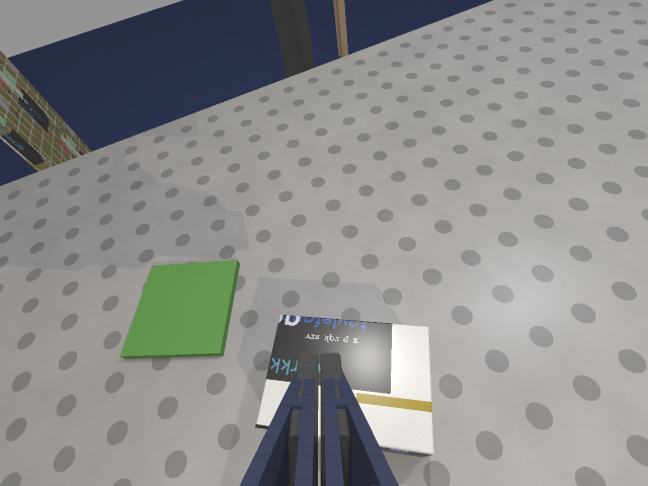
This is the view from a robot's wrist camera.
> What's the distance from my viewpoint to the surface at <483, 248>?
It's roughly 30.3 centimeters from the lens.
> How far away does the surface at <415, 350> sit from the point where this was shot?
Maybe 20.7 centimeters.
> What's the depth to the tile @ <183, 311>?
The depth is 30.0 centimeters.
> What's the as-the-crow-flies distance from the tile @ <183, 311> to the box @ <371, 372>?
About 18.6 centimeters apart.
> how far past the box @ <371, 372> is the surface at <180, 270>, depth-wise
Depth difference is 12.3 centimeters.
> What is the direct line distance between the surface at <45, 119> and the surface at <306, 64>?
About 123.4 centimeters, straight-line.
